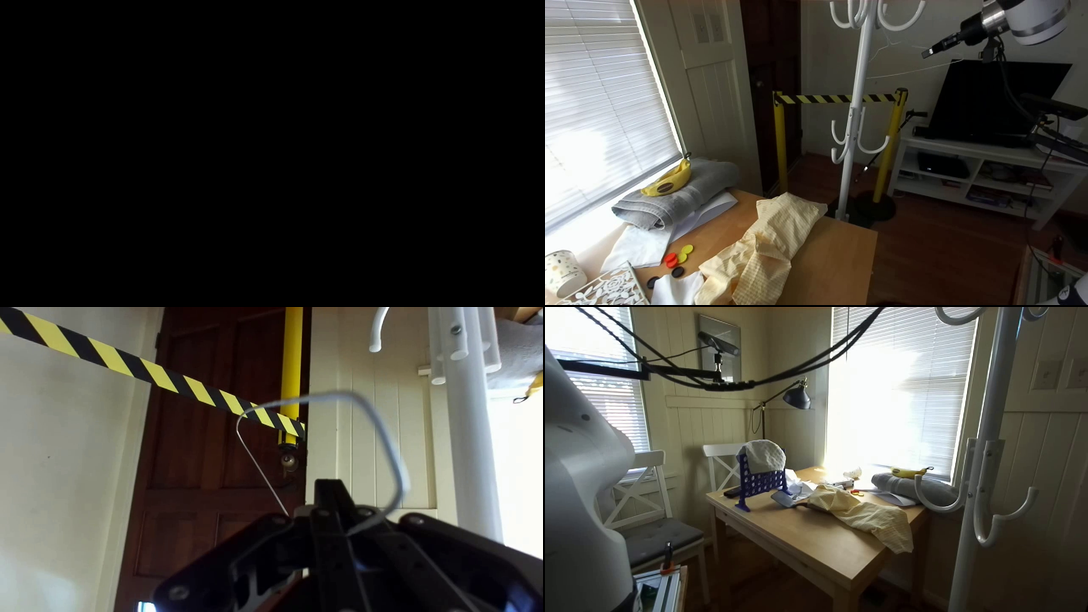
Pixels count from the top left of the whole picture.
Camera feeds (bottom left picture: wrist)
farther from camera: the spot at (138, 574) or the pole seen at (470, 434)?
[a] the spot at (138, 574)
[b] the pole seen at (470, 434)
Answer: [a] the spot at (138, 574)
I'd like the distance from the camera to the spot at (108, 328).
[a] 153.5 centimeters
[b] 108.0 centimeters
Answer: [a] 153.5 centimeters
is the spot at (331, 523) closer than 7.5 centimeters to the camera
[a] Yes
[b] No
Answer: [b] No
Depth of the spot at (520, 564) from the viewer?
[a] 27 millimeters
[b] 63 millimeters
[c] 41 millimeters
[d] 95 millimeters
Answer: [d] 95 millimeters
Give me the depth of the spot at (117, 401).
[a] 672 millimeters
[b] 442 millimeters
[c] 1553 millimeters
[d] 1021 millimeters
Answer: [c] 1553 millimeters
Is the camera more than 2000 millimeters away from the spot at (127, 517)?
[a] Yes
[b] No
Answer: [b] No
